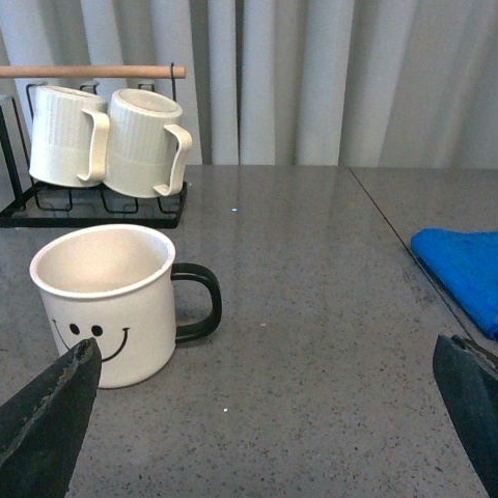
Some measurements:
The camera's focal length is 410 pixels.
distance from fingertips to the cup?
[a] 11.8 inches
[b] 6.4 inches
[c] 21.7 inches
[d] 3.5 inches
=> b
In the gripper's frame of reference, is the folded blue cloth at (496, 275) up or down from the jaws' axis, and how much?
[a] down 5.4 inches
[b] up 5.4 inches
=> a
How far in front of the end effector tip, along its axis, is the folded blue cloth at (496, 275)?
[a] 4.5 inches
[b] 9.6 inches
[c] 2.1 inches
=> b
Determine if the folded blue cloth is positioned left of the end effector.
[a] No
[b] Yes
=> a
